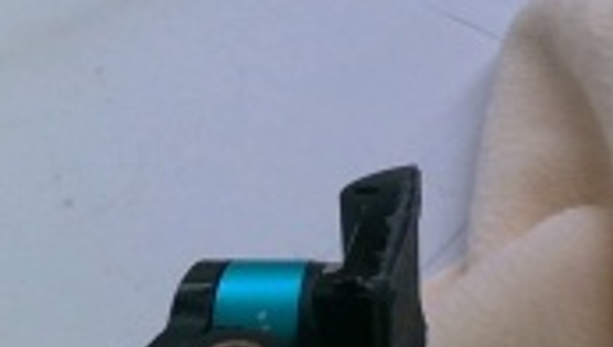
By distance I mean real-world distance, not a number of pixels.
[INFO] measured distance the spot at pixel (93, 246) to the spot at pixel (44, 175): 3.5 cm
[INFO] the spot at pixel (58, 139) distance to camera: 26.0 cm
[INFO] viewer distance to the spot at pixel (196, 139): 25.5 cm
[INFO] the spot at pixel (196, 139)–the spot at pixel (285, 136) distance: 2.8 cm
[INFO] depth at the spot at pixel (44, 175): 25.0 cm
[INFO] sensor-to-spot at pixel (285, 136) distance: 25.3 cm
